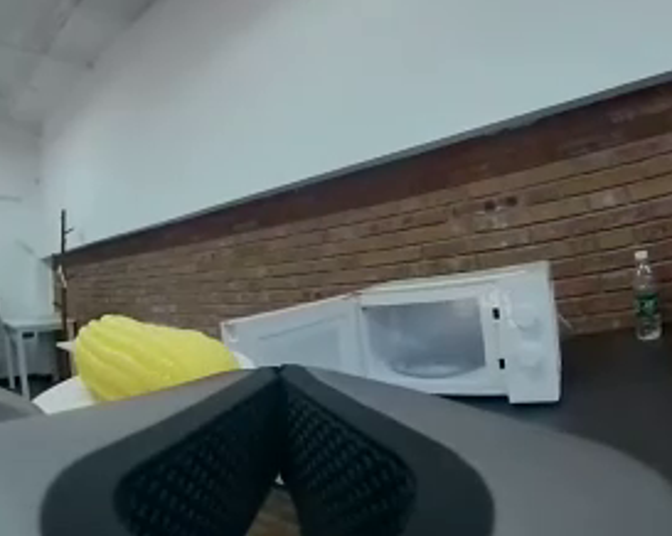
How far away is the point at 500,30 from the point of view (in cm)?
95.4

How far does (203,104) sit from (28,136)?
3.40 metres

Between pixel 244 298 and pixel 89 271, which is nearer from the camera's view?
pixel 244 298

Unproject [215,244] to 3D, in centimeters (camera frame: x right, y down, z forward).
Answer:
(-63.6, -11.2, 190.3)

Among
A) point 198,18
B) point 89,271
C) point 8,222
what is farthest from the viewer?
point 8,222

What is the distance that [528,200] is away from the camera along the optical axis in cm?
110.6

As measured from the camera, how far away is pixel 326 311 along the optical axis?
0.83m

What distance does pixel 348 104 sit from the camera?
1263 millimetres

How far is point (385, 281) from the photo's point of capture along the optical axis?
1402mm

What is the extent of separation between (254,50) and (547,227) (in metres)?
1.41

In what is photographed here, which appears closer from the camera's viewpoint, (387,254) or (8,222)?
(387,254)

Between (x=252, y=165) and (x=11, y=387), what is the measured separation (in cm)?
341.6

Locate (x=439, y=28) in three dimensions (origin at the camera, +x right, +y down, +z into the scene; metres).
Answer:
(0.364, -0.772, 1.050)

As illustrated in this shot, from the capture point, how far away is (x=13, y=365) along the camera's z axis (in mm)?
2897

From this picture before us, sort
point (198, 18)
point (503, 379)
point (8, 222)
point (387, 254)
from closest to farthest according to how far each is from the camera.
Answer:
point (503, 379) < point (387, 254) < point (198, 18) < point (8, 222)

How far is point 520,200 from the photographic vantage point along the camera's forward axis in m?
1.12

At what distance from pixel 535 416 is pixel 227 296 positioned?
1.54 m

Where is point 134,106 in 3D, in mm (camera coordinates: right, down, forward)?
(-1356, -1047, 2102)

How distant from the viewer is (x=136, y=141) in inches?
82.47

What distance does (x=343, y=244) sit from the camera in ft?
4.87

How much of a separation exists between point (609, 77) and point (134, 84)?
8.589 ft

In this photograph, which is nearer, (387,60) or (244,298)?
(387,60)

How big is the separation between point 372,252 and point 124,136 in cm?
195.1
